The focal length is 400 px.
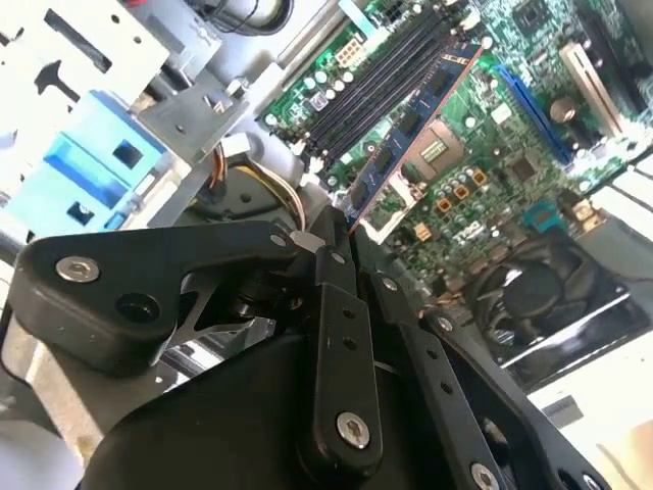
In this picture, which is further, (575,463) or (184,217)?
(184,217)

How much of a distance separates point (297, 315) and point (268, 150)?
272 millimetres

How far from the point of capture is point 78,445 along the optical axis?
0.200 ft

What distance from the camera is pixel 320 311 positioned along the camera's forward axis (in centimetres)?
8.7

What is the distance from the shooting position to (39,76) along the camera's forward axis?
0.174m

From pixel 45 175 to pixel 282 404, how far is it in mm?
181

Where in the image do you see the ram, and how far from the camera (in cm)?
(413, 134), 14.0 cm

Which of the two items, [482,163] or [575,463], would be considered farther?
[482,163]

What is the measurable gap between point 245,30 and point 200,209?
6.24 inches

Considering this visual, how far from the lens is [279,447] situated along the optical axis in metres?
0.062

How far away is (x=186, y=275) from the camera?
0.082m

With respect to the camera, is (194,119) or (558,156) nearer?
(194,119)

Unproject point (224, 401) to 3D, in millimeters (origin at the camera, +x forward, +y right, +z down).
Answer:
(65, -16, 26)

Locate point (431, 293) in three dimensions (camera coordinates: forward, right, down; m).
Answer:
(0.397, 0.104, 0.048)

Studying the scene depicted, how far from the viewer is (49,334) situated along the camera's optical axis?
6.5cm

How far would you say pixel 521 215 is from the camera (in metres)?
0.368

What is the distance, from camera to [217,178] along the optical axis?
30.9 cm

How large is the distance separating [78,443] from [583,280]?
29.4 cm
